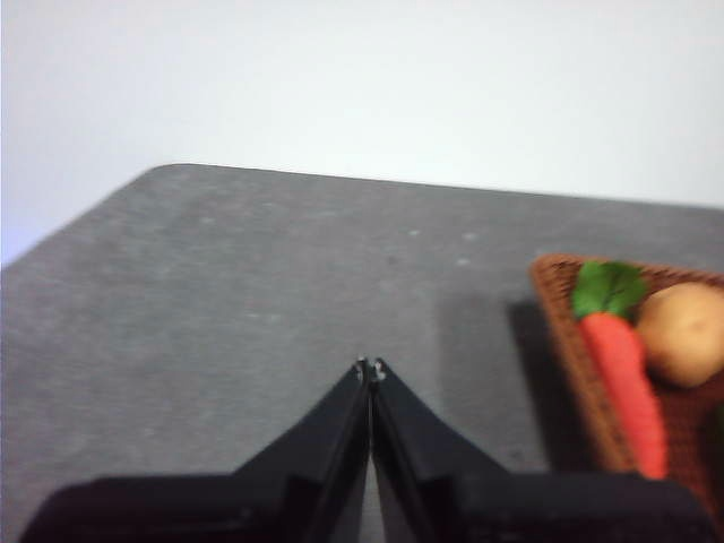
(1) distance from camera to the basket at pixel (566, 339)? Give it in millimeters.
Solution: Approximately 304 mm.
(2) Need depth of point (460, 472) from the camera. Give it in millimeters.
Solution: Approximately 78 mm.
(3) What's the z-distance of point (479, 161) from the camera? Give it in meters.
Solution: Approximately 0.742 m.
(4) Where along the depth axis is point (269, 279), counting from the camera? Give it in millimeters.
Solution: Approximately 461 mm.
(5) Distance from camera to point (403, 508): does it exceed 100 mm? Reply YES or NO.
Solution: NO.
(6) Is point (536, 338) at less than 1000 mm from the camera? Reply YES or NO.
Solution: YES.
